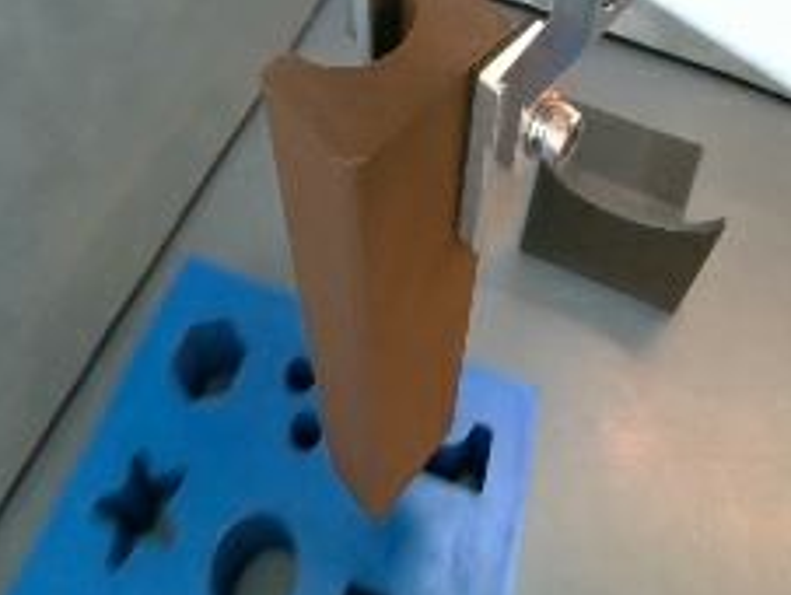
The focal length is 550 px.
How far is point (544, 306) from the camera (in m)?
0.400
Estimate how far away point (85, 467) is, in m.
0.285
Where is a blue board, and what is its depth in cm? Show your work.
Location: (208, 463)
Edge pixels: (68, 488), (515, 552)
Apparent size = √((515 − 68)² + (552 − 488)²) = 452 px
True size ≈ 22.9 cm
Distance = focal length × true size / apparent size = 550 × 22.9 / 452 = 27.9 cm
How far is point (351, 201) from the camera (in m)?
0.113
